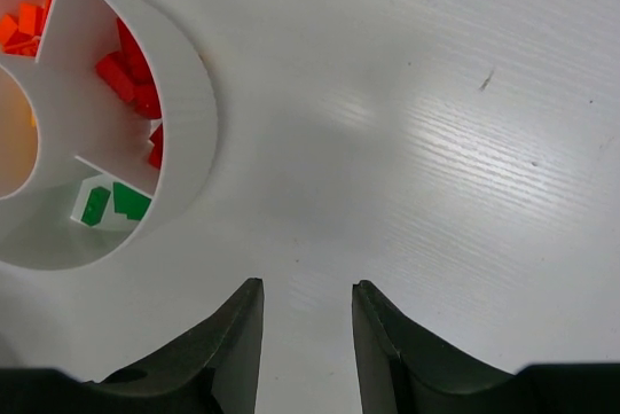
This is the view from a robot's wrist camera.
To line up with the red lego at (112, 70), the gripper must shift left.
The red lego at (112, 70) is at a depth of 9.2 in.
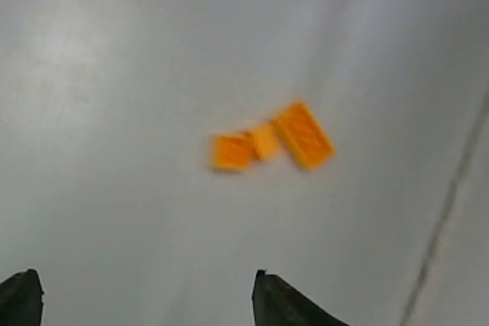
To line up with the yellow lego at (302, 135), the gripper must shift right.
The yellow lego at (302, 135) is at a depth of 10.8 in.
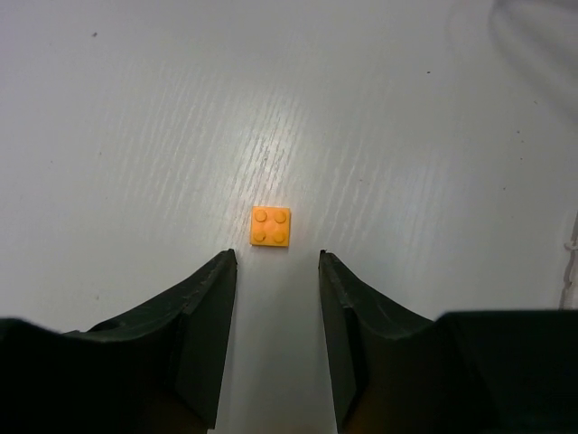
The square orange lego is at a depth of 5.9 in.
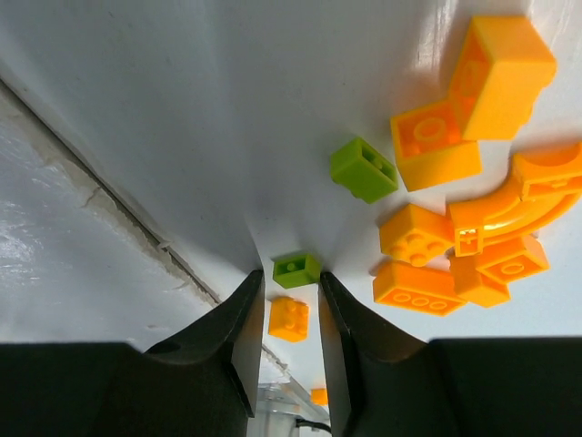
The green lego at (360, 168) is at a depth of 3.4 in.
